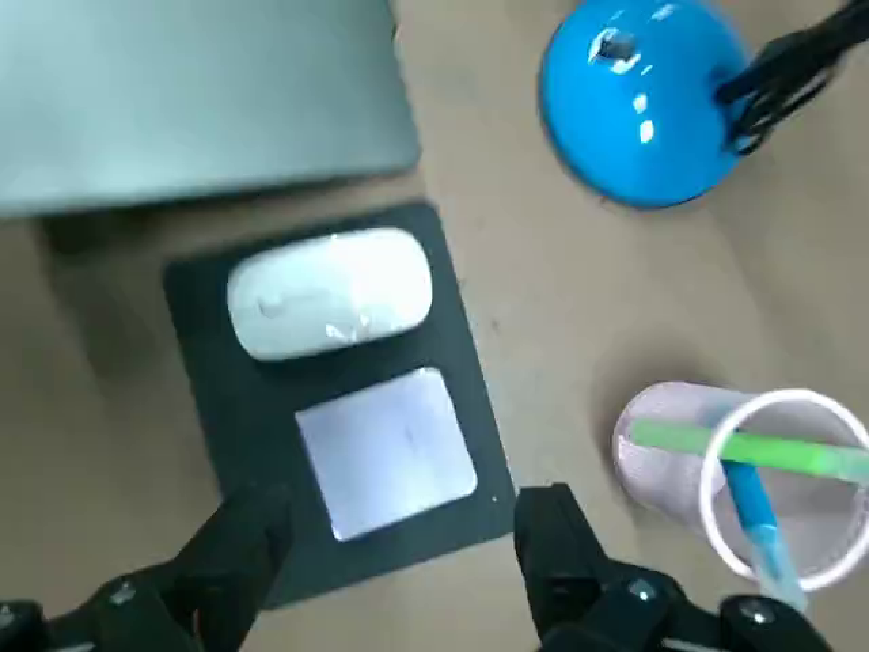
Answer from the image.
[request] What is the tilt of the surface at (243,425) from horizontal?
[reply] Around 1°.
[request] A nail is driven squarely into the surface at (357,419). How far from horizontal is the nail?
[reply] Around 89°.
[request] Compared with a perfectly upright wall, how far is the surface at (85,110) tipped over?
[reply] Around 70°.
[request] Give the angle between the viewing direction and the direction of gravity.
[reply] Around 6°.
